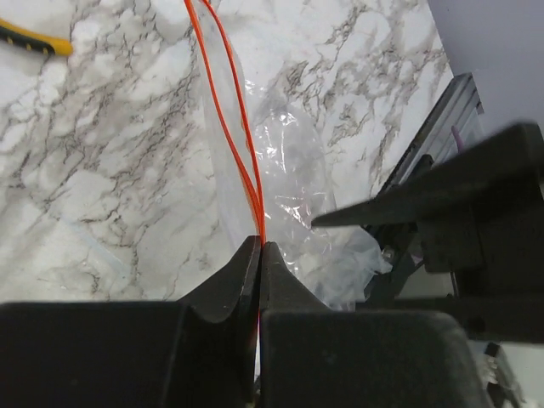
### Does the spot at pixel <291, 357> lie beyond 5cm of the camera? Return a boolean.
false

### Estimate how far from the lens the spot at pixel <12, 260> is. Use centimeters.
23.0cm

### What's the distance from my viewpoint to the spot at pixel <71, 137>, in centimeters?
24.7cm

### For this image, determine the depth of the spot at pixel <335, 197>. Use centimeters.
42.4cm

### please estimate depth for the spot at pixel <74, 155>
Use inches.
9.8in

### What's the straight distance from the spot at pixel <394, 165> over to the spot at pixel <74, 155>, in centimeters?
41.7cm

